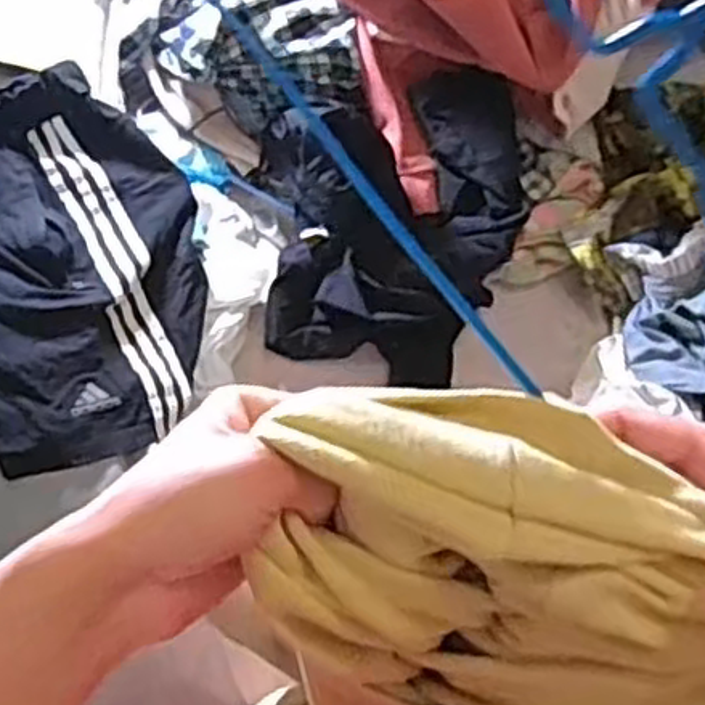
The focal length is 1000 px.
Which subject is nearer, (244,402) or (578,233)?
(244,402)

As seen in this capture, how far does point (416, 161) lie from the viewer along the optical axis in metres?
1.013

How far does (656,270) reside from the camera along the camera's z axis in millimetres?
998

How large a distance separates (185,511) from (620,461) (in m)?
0.143

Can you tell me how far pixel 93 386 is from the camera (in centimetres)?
87.1

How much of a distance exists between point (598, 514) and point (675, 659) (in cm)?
5.8

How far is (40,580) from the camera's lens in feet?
1.062

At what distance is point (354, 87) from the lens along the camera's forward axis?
998 millimetres

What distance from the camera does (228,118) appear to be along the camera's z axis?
1.038 m

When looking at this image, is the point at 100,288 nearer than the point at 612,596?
No

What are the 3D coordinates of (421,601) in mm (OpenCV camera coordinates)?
(21, 80, 355)

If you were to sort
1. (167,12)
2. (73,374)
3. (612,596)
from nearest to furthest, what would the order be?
(612,596)
(73,374)
(167,12)

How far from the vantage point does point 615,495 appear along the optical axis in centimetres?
33.4

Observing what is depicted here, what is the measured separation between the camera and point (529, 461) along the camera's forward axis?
0.333 m

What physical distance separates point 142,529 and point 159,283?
63.7 cm

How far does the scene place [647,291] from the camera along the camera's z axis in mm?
1010

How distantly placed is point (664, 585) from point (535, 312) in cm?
74.8

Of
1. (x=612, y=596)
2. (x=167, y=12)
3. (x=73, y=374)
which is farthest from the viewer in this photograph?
(x=167, y=12)

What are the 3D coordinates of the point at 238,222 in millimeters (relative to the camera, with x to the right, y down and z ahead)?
(-118, -135, 1028)

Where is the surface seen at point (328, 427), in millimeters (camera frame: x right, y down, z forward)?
(-9, 24, 338)

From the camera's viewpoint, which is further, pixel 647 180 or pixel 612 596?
pixel 647 180

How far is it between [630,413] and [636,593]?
0.061 m

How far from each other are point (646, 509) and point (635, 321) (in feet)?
2.335
